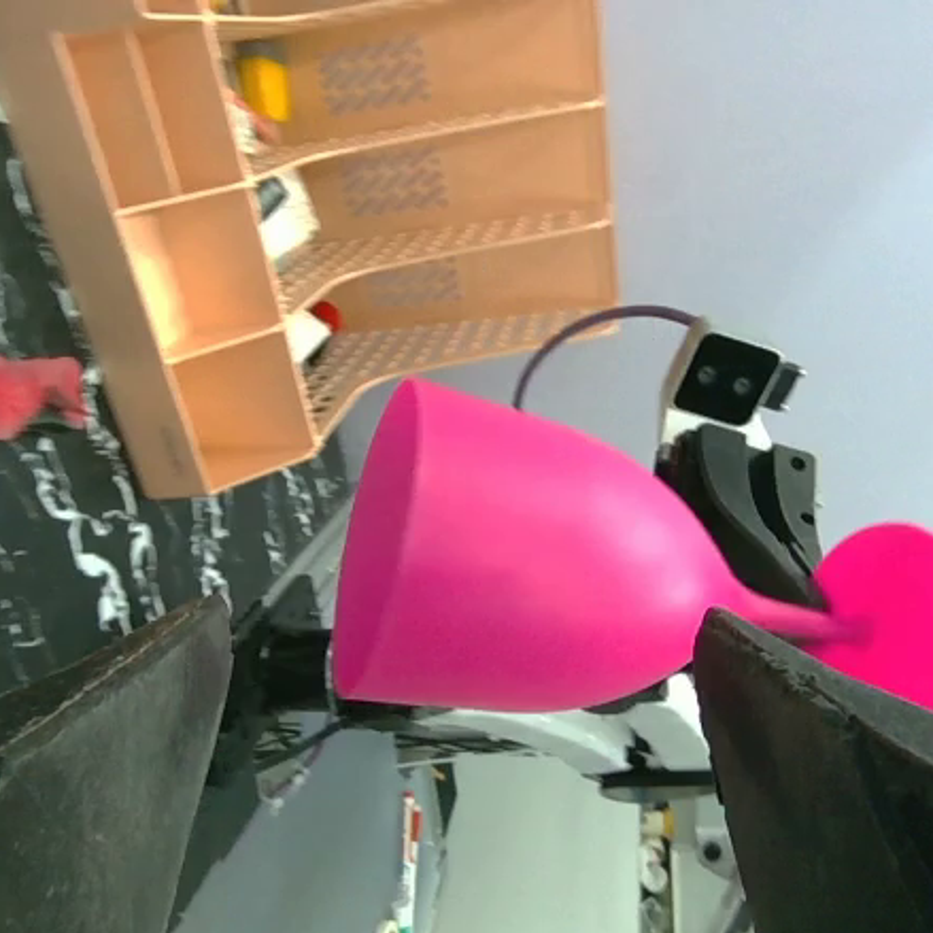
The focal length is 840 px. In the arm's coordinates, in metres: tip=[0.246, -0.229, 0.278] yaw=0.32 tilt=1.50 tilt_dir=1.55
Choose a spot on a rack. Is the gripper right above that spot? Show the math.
Rack: pixel (126, 73)
Where the gripper would land: left of the picture
Error right in the picture ≈ 0.118 m
Error up in the picture ≈ 0.305 m
Picture right, in the arm's axes = (cos(yaw), sin(yaw)) = (cos(0.32), sin(0.32)) = (0.949, 0.315)
Picture up, in the arm's axes = (-sin(yaw), cos(yaw)) = (-0.315, 0.949)
Move = error right · picture right + error up · picture up = 0.118 · (0.949, 0.315) + 0.305 · (-0.315, 0.949) = (0.016, 0.327) m
New position = tip + move = (0.246, -0.229) + (0.016, 0.327) = (0.262, 0.098) m
Distance to move = √(0.016² + 0.327²) = 0.327 m
Lined up (within 0.02 m)? 0.327 ≥ 0.02, so no
